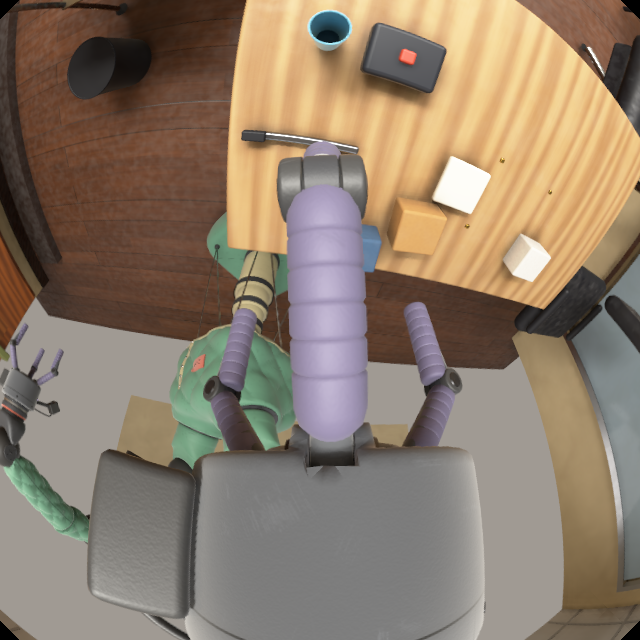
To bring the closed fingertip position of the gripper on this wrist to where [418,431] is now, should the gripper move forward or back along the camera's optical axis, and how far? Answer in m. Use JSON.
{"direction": "back", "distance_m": 0.038}

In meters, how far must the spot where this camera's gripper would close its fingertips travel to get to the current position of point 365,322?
0.09

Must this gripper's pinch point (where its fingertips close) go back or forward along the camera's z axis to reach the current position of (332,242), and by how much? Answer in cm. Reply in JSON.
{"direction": "back", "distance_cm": 9.0}

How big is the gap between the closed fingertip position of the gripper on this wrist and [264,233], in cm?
37.2

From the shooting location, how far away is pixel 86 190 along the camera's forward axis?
3.225 ft

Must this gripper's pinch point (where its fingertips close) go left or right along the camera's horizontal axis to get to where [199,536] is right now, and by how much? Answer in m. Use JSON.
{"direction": "left", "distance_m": 0.028}

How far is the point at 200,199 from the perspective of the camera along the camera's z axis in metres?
1.16

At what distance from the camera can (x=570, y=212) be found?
36.3 centimetres

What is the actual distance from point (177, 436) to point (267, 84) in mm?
896

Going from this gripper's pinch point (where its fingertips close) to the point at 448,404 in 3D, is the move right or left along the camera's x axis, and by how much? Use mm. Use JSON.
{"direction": "right", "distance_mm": 53}

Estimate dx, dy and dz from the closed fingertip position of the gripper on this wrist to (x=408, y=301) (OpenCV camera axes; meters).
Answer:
(0.608, -0.104, 1.628)

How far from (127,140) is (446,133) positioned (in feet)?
4.55

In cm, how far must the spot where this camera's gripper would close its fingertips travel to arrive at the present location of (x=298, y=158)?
8.8

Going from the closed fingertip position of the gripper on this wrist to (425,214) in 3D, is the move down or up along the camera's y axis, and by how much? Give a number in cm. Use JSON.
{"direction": "up", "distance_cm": 14.1}

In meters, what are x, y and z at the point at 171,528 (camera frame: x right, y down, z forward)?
(-0.029, 0.040, 0.034)

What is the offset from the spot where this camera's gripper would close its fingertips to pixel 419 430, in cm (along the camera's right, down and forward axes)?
(3.5, 6.8, -3.8)

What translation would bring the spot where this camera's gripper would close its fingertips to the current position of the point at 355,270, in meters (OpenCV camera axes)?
(0.002, 0.016, -0.089)

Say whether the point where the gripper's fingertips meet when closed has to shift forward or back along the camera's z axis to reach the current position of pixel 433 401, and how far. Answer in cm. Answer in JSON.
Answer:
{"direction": "back", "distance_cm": 2.5}

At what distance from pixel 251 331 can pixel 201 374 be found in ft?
1.96

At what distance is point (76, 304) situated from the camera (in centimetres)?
173.3
